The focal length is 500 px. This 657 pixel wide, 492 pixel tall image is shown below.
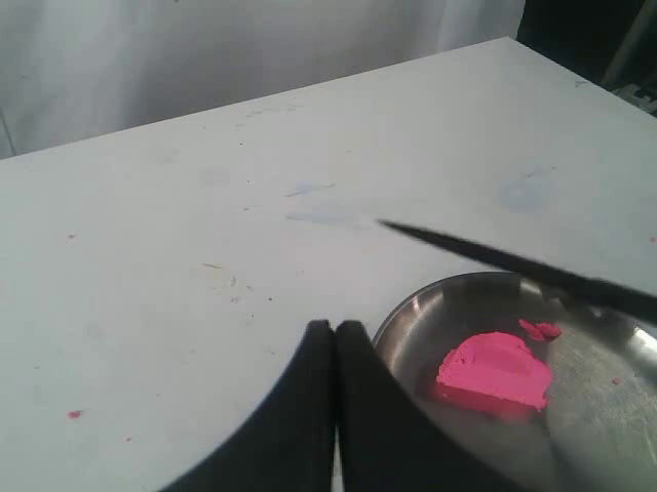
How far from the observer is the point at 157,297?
38.7cm

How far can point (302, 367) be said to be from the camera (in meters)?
0.092

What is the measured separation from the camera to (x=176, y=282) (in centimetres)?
39.9

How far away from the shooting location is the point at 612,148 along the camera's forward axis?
1.988 feet

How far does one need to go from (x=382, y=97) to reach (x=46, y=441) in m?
0.514

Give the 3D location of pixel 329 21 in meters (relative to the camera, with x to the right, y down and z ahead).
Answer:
(0.003, -0.281, 0.705)

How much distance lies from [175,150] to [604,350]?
0.430m

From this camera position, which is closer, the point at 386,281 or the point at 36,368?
the point at 36,368

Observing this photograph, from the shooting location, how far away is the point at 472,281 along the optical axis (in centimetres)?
41.2

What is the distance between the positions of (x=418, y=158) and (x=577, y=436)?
0.314 m

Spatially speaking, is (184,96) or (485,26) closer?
(184,96)

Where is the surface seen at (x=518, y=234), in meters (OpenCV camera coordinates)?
(0.181, 0.010, 0.478)

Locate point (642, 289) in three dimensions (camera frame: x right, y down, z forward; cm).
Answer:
(27.1, 5.7, 43.9)

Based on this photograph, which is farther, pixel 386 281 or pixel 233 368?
pixel 386 281

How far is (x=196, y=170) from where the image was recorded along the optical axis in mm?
506

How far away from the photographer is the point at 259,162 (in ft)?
1.719

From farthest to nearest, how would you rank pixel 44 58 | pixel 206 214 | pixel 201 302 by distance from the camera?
pixel 44 58 > pixel 206 214 > pixel 201 302

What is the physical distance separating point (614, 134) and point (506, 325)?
37.6cm

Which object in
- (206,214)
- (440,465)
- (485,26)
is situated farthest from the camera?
(485,26)

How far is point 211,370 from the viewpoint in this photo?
1.129ft

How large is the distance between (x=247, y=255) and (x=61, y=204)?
7.05 inches

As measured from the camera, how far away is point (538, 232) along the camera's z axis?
48.3cm

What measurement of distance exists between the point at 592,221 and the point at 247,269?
1.118ft
